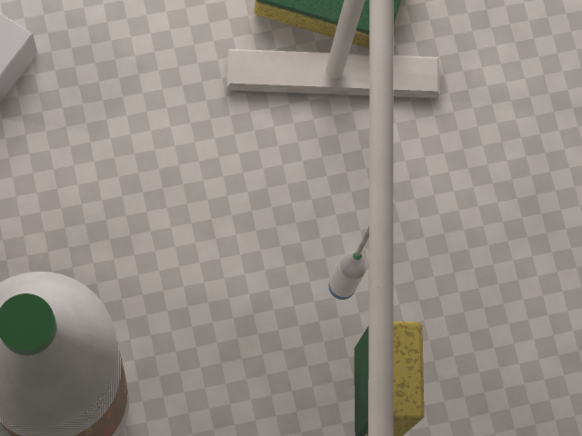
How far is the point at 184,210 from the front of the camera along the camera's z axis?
114.0 cm

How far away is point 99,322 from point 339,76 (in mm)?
365

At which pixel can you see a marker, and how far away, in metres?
[347,275], 0.989 metres

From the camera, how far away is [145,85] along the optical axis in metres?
1.162

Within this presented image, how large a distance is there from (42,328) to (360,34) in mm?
448

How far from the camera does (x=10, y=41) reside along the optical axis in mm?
1121

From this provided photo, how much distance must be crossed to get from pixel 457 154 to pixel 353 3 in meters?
0.194

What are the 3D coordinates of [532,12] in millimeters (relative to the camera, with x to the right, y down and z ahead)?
(187, -160, 1199)

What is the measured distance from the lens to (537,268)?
1.148 metres

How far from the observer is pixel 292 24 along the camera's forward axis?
3.861 feet

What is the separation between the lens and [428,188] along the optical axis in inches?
45.58

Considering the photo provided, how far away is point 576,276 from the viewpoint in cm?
114.9

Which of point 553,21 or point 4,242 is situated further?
point 553,21

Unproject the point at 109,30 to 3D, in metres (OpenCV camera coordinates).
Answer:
(-0.137, -0.142, 1.171)

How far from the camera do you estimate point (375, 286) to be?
830mm

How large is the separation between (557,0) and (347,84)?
0.184m
